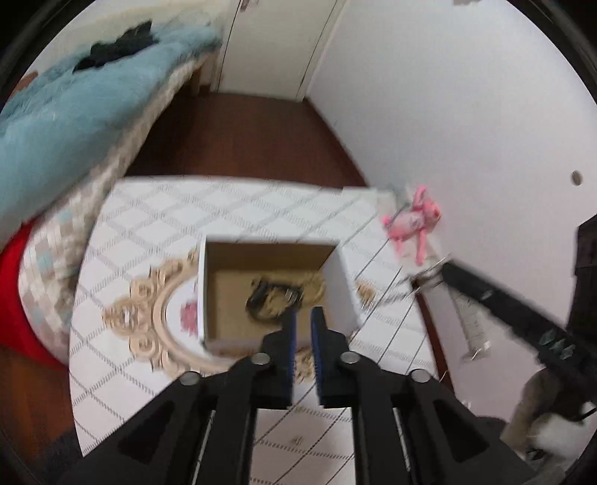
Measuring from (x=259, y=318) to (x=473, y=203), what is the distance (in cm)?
81.4

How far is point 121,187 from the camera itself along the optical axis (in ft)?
1.028

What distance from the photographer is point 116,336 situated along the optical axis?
0.200 metres

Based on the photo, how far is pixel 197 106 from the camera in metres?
1.364

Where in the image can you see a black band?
(260, 298)

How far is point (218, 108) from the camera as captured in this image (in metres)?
1.431

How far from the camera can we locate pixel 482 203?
60.2 cm

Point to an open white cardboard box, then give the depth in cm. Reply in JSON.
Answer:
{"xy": [337, 282], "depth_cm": 29.8}

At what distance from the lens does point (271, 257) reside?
0.298m

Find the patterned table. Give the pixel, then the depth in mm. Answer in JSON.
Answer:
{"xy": [148, 224], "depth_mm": 299}

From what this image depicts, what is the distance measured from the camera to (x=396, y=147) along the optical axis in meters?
0.974

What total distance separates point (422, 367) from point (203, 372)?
33.3 centimetres

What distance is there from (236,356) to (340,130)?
1593 millimetres

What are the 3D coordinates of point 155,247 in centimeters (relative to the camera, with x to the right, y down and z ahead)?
(-20.9, -0.8, 28.3)

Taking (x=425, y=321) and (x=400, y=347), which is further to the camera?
(x=425, y=321)

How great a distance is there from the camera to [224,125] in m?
1.292

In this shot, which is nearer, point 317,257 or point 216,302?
point 216,302

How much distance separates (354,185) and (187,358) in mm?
1305

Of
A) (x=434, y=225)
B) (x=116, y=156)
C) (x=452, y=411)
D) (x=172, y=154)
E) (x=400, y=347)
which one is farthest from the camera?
(x=172, y=154)

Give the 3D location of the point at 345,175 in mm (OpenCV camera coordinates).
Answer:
(287, -494, 1366)
